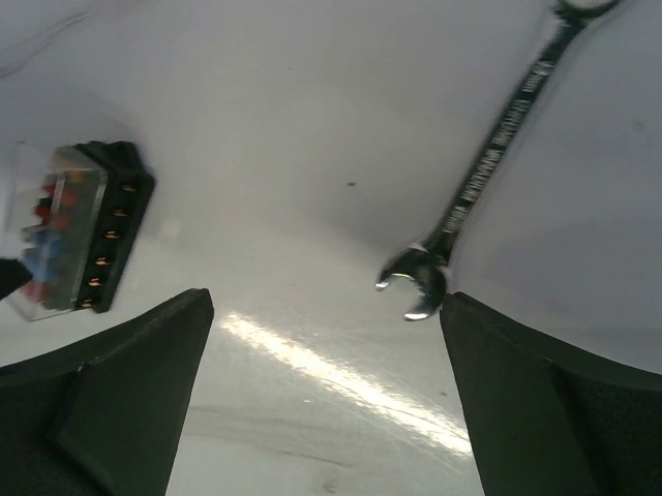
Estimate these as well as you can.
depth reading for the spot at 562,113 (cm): 15.3
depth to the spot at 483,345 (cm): 11.0
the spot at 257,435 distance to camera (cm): 22.3
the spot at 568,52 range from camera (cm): 15.0
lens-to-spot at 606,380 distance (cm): 6.8
